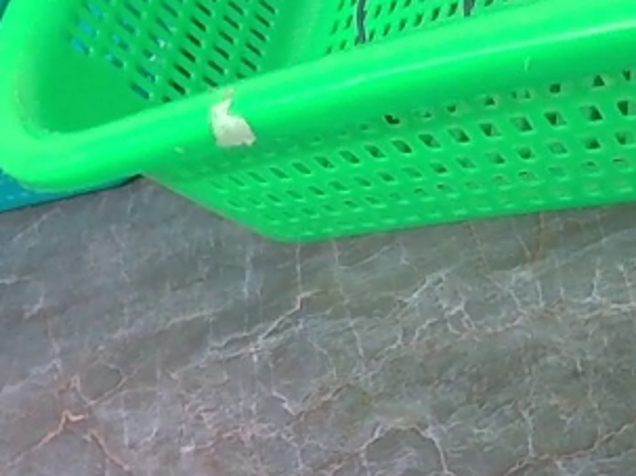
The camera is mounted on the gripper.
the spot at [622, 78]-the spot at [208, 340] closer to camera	spot at [622, 78]
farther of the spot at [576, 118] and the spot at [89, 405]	spot at [89, 405]
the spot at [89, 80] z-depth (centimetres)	26
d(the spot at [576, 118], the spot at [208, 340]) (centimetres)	15
